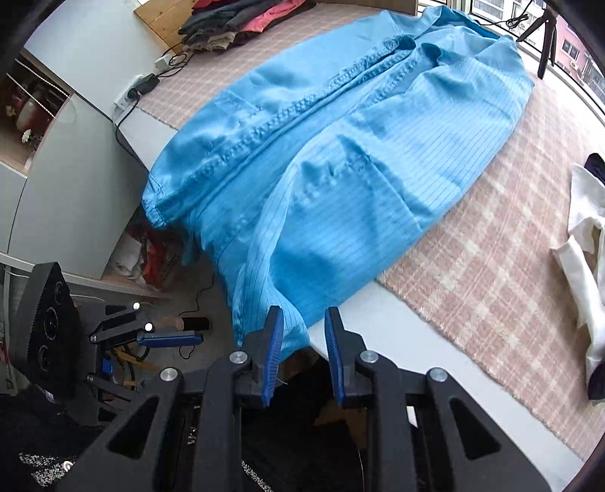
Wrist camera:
Does the spot at pixel (287, 55) or the spot at pixel (336, 90) sit farther from the camera?
The spot at pixel (287, 55).
In this picture, how far from the camera is the spot at pixel (468, 277)?
Approx. 14.9 cm.
Depth reading at the spot at pixel (464, 245)?
Approx. 15.5 cm.
What distance is there between the spot at pixel (287, 55) and the spot at pixel (464, 245)?
Approx. 32.8 cm.
For this image, determine the depth of the spot at pixel (475, 193).
Approx. 16.0 cm.
If I drew a straight line from the spot at pixel (143, 371) to the spot at pixel (111, 229), how long would it be?
Approx. 86.5 cm.
